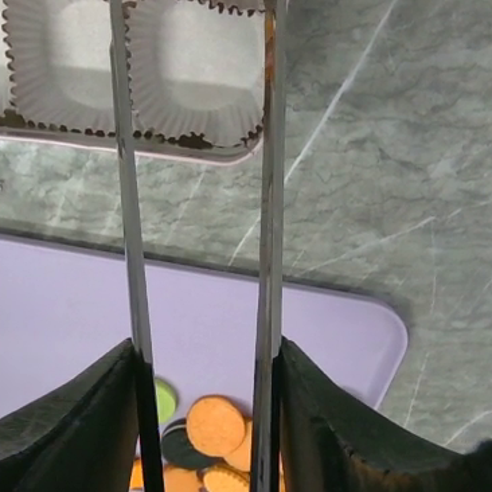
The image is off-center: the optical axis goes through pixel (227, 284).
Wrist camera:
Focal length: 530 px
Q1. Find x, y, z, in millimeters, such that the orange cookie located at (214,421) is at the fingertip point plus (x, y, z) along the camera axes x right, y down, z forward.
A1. (-3, 77, 221)

